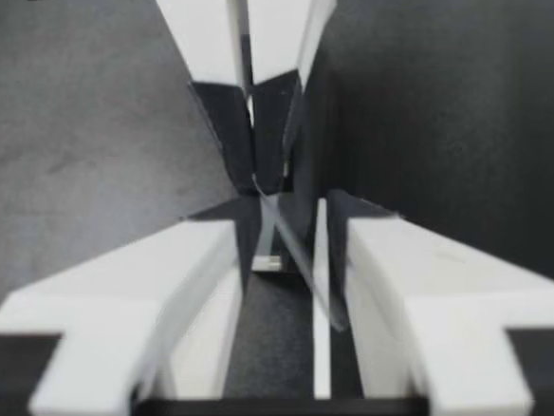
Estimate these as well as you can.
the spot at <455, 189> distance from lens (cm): 39
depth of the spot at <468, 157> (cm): 39
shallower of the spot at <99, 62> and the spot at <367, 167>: spot at <367, 167>
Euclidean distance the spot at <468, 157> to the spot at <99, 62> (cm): 28
